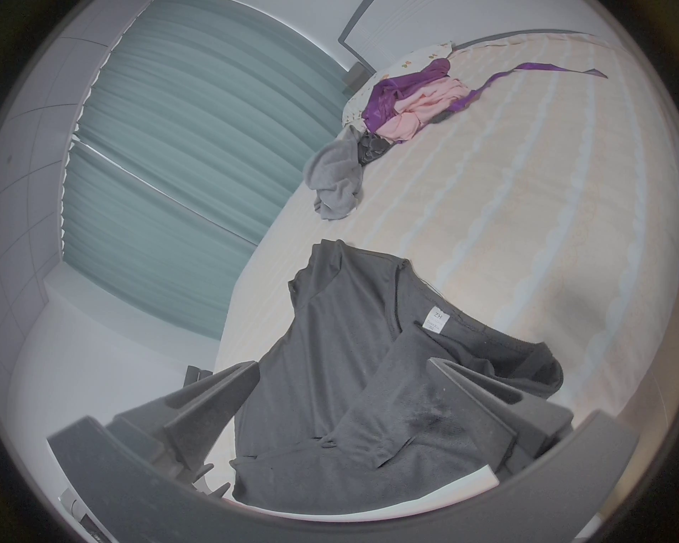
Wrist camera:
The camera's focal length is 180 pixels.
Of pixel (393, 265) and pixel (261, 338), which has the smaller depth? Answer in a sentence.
Between pixel (261, 338) and pixel (393, 265), the nearer to the camera turns out to be pixel (393, 265).
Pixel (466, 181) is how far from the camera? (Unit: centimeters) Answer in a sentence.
Relative to the camera, pixel (466, 181) sits at a depth of 20.0 cm.
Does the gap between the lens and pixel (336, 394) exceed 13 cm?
Yes.
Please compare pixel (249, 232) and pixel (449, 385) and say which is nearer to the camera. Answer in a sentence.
Comparing how far pixel (249, 232) and pixel (449, 385) are from the camera, the nearer is pixel (449, 385).
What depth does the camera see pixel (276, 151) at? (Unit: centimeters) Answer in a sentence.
Judging by eye, pixel (276, 151) is 128.5 cm from the camera.
